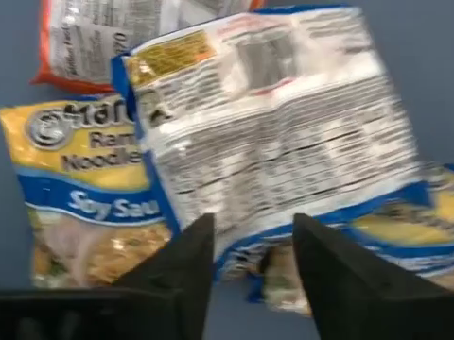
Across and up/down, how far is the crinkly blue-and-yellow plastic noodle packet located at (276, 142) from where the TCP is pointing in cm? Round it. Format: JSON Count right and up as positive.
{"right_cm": 1, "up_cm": 2}

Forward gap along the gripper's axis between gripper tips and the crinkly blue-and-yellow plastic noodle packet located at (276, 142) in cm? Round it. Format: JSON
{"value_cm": 4}

